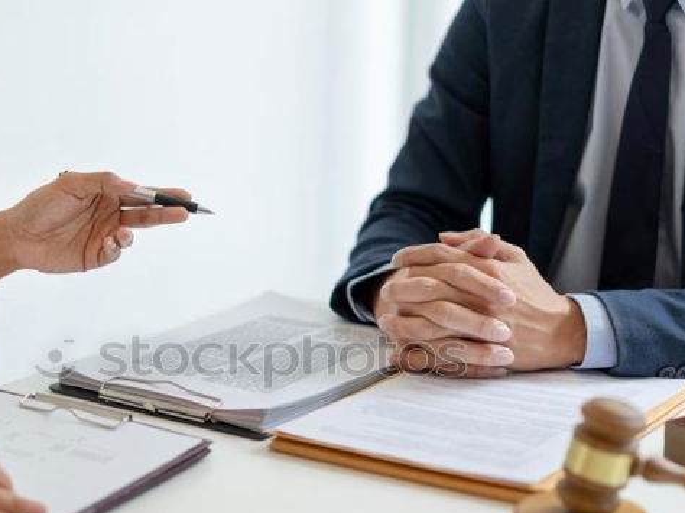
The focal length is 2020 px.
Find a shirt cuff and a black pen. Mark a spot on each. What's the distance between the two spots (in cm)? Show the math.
Shirt cuff: at (597, 334), depth ≈ 139.1 cm
Black pen: at (168, 200), depth ≈ 140.5 cm
Offset in the image plane ≈ 31.1 cm
Depth offset = 140.5 − 139.1 = 1.4 cm
Distance = √(offset in the image plane² + depth offset²) = √(31.1² + 1.4²) = 31.1 cm
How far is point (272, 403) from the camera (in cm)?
131.1
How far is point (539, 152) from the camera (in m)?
1.629
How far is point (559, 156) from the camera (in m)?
1.617
